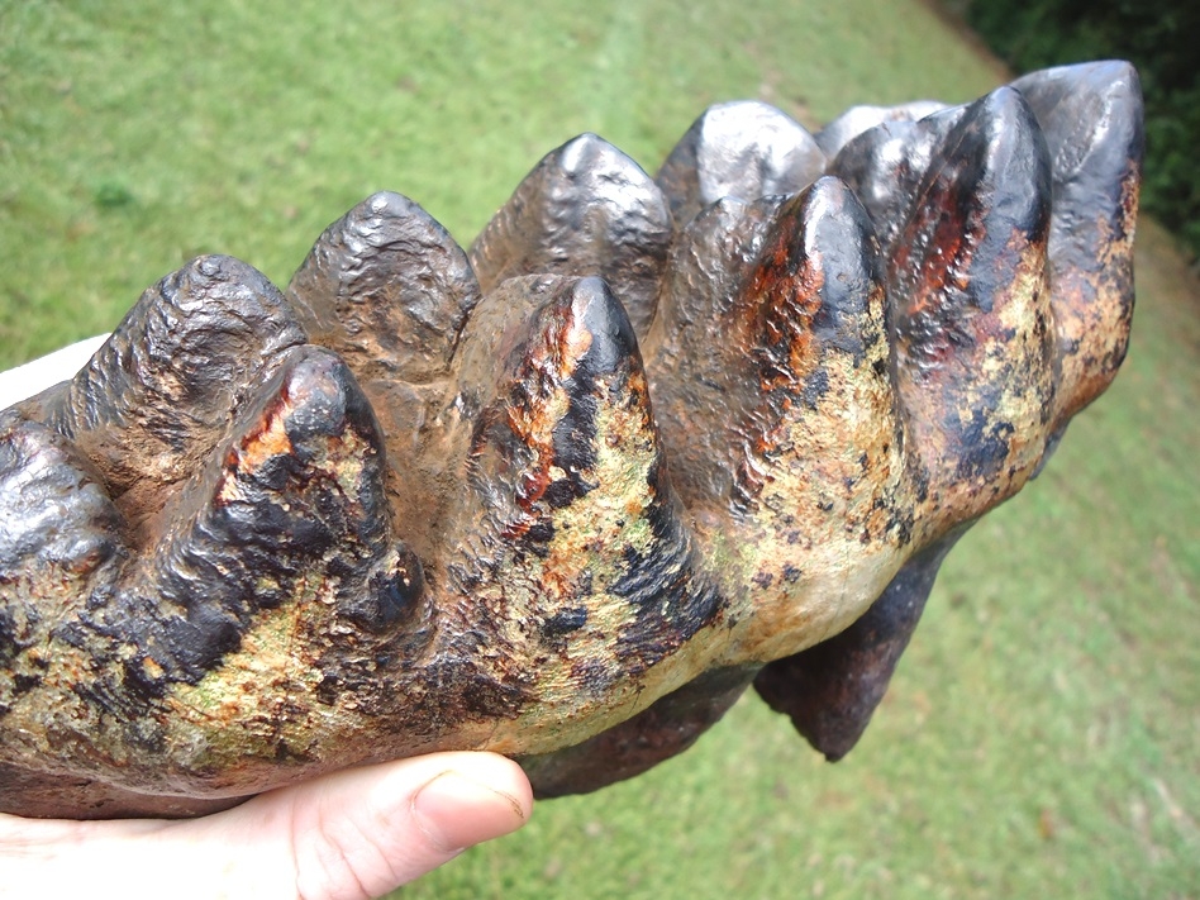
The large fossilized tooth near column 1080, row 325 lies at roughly 26 centimetres from the camera.
